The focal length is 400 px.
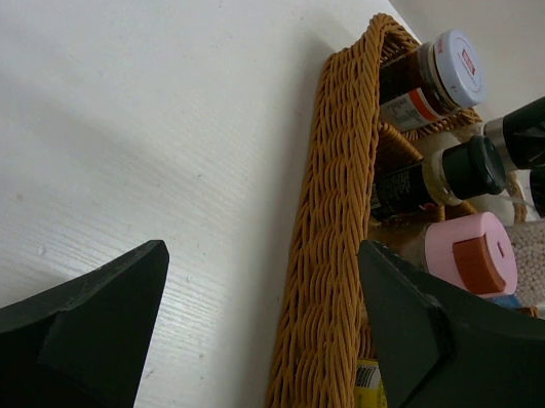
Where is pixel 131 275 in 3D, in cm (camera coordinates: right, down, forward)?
(-4.0, 2.0, 11.4)

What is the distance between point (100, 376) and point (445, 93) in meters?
0.294

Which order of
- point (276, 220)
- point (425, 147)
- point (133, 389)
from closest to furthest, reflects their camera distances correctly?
1. point (133, 389)
2. point (276, 220)
3. point (425, 147)

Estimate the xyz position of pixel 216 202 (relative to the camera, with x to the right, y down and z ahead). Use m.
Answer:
(-0.034, -0.001, 0.243)

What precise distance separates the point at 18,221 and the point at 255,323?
136 mm

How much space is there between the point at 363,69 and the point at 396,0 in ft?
0.992

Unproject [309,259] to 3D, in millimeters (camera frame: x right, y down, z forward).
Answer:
(24, 36, 256)

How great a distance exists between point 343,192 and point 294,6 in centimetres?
19.6

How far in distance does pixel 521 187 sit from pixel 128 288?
38.5 centimetres

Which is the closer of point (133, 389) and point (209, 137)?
point (133, 389)

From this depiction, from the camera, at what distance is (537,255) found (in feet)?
0.852

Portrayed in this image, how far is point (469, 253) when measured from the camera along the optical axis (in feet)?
0.689

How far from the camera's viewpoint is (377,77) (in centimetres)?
29.5

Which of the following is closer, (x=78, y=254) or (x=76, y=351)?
(x=76, y=351)

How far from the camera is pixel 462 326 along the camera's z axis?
6.8 cm

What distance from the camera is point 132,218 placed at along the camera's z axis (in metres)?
0.205

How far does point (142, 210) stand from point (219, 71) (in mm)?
117

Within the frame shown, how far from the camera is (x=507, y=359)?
0.054 m

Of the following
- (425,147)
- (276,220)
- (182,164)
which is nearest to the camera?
(182,164)

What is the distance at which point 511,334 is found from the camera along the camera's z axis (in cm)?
5.7

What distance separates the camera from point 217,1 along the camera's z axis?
0.942ft

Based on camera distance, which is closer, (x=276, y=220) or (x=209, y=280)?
(x=209, y=280)

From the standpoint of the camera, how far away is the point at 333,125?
30.3cm
